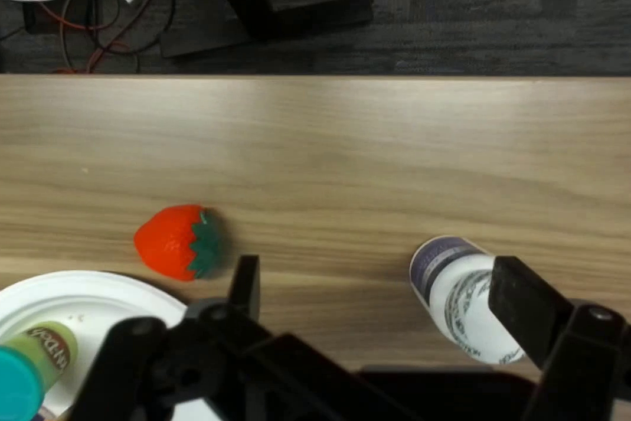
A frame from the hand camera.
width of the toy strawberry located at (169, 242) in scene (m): 0.049
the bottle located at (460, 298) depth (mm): 191
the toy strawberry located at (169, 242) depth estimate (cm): 24.0
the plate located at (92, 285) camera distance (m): 0.270
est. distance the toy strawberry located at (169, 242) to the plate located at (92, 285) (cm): 7.0
